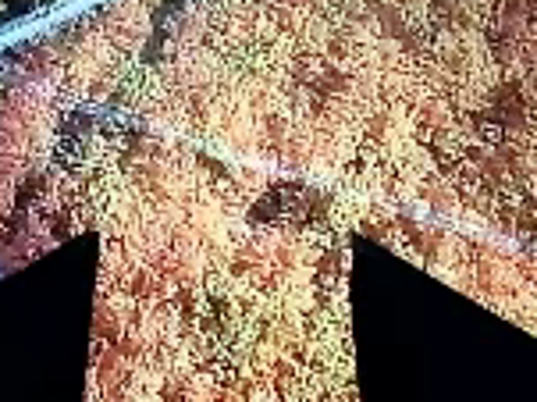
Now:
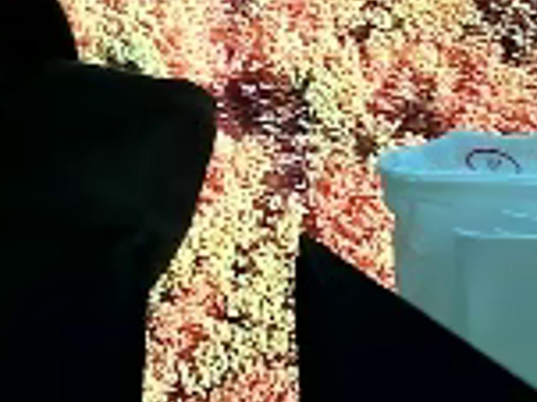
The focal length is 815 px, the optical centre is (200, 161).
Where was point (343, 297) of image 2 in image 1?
on the gripper
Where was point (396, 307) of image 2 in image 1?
on the gripper
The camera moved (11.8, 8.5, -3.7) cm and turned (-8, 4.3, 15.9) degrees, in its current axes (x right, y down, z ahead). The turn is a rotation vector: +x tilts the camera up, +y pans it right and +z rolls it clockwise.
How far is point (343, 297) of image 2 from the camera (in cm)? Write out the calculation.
In image 1: it moves with the camera, so can't triangulate
Depth by eye ≈ 13.3 cm
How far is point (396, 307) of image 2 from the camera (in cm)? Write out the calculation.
In image 1: it moves with the camera, so can't triangulate
Depth by eye ≈ 12.7 cm
